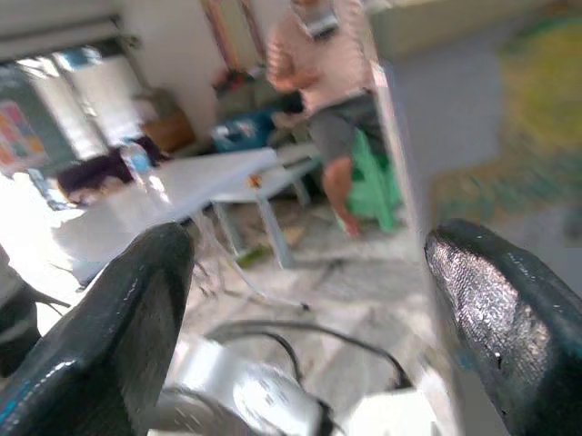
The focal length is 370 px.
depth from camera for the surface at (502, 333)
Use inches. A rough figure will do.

About 3 inches.

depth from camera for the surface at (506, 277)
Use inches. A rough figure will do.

About 3 inches.

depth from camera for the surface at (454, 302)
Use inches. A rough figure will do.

About 3 inches.

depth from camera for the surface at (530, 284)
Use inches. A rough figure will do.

About 3 inches.

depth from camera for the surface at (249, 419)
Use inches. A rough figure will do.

About 12 inches.

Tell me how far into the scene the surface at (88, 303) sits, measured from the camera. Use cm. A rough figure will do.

Its depth is about 6 centimetres.

